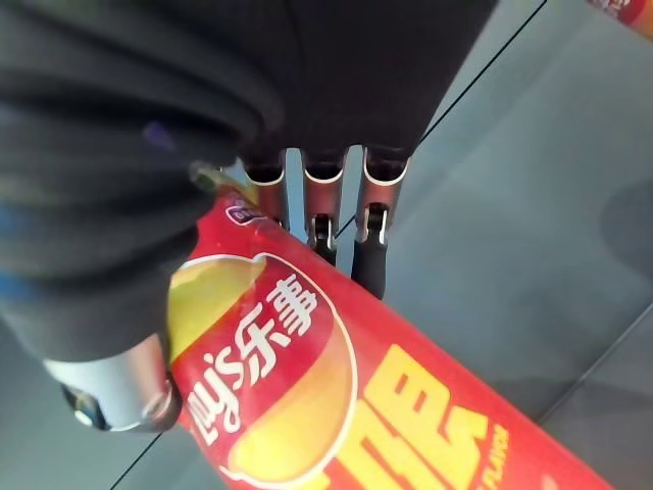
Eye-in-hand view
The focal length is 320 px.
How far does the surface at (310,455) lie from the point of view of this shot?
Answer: 7.1cm
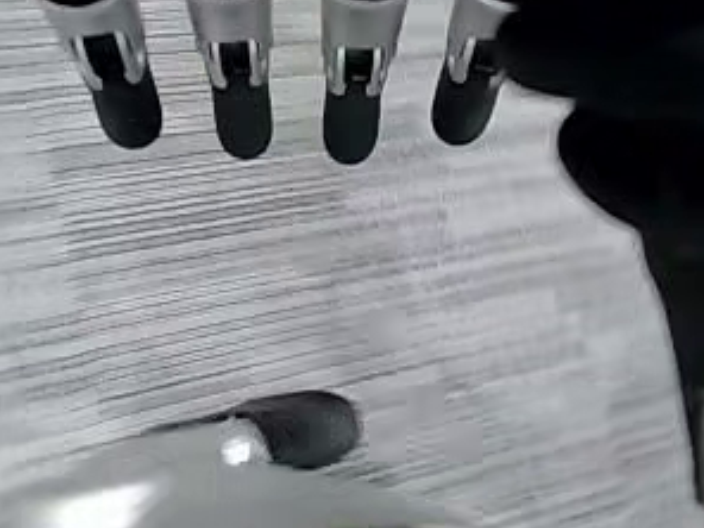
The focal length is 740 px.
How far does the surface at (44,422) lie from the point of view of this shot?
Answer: 58.3cm
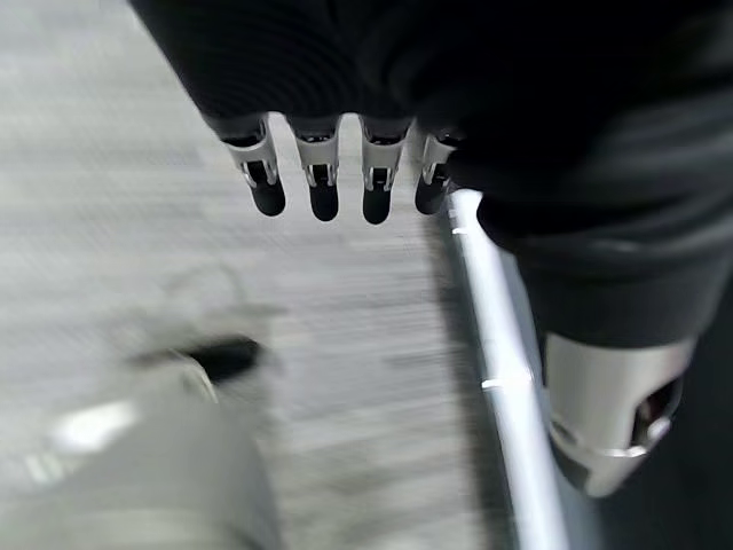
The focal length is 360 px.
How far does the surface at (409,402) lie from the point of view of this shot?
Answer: 62.6cm
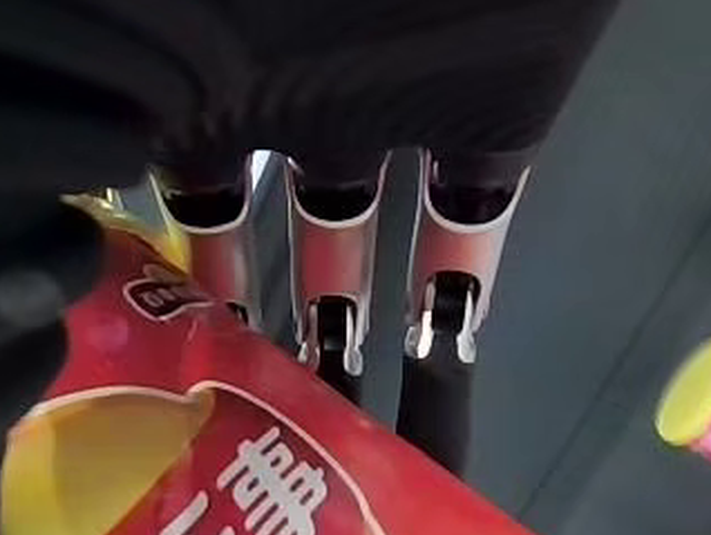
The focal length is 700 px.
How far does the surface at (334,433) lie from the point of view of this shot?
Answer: 8.9cm
